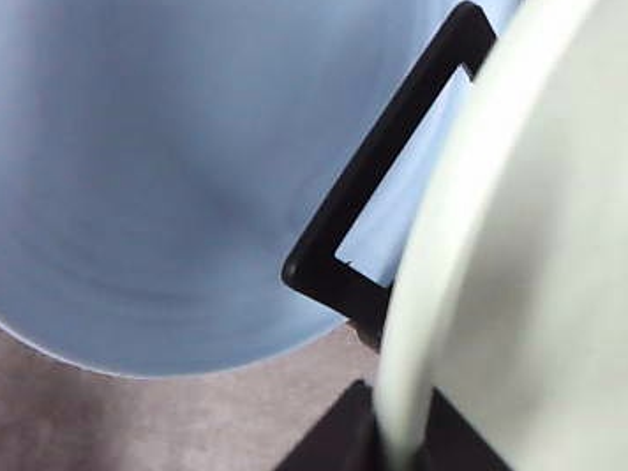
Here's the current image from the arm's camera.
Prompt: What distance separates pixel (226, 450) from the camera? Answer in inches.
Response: 12.7 inches

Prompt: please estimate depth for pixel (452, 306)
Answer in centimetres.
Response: 9.6 centimetres

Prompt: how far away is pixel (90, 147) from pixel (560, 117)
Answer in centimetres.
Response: 14.5 centimetres

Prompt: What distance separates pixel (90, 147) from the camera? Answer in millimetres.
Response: 227 millimetres

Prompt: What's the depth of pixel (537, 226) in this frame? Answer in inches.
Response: 5.1 inches

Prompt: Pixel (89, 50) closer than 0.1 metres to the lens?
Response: No

